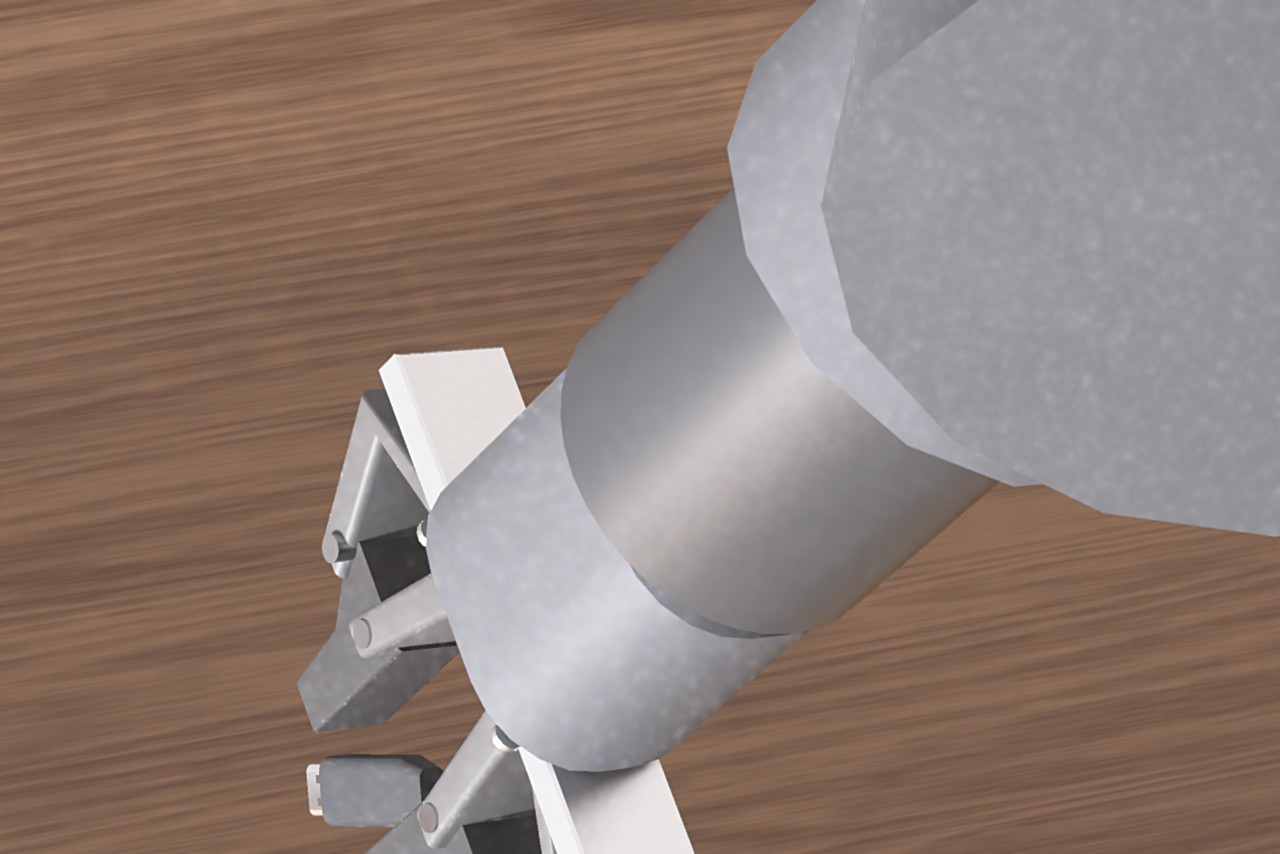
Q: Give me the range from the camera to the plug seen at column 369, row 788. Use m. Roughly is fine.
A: 0.9 meters
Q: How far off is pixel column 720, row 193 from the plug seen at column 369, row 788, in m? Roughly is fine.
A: 1.6 meters
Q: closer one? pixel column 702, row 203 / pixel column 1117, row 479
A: pixel column 1117, row 479
